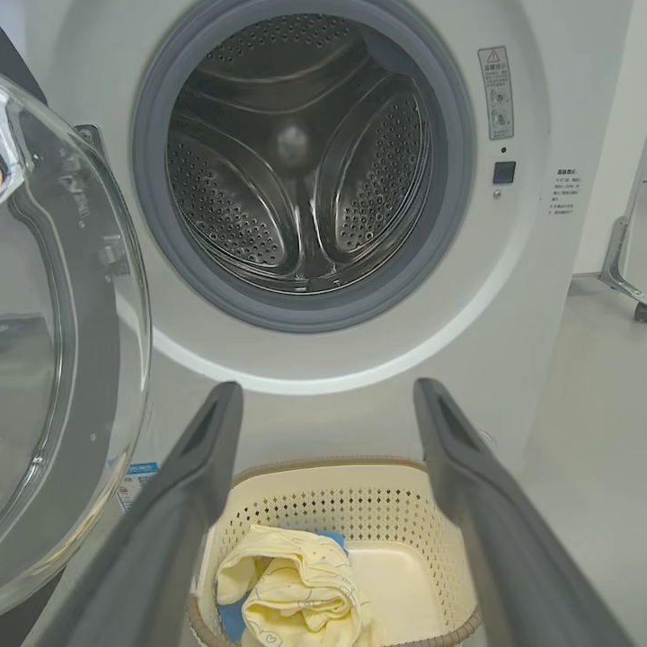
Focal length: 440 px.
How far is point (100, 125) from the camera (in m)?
0.394
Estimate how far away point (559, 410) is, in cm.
85.7
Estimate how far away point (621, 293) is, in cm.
129.7
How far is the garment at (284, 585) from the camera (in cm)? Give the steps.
True size: about 14.3 cm
Endpoints: (217, 585), (355, 585)
Size in pixels = 355 - 217 = 138 px
Distance from the camera = focal length * true size / size in pixels = 440 * 14.3 / 138 = 45.6 cm
